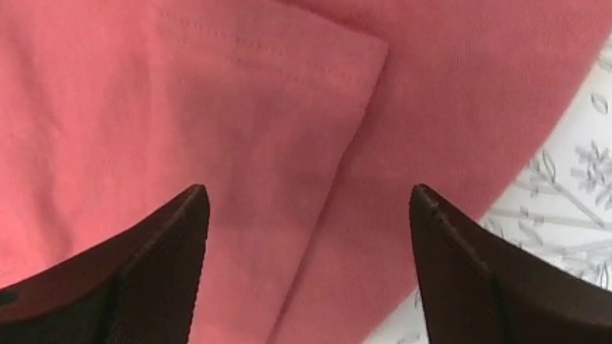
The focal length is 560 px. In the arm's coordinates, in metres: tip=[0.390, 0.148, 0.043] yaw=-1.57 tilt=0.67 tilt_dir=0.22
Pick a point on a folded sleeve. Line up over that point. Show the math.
Folded sleeve: at (270, 63)
Spot straight below the gripper: (324, 167)
Offset right in the image ≈ -0.017 m
Offset up in the image ≈ 0.033 m
Image right, in the arm's axes = (cos(yaw), sin(yaw)) = (cos(-1.57), sin(-1.57)) = (0.001, -1.000)
Image up, in the arm's axes = (-sin(yaw), cos(yaw)) = (1.000, 0.001)
Move = offset right · image right + offset up · image up = -0.017 · (0.001, -1.000) + 0.033 · (1.000, 0.001) = (0.033, 0.017) m
New position = tip + move = (0.390, 0.148) + (0.033, 0.017) = (0.423, 0.165) m
Length of the move = √(0.033² + 0.017²) = 0.037 m
Lined up before the move (within 0.02 m)? 0.037 ≥ 0.02, so no
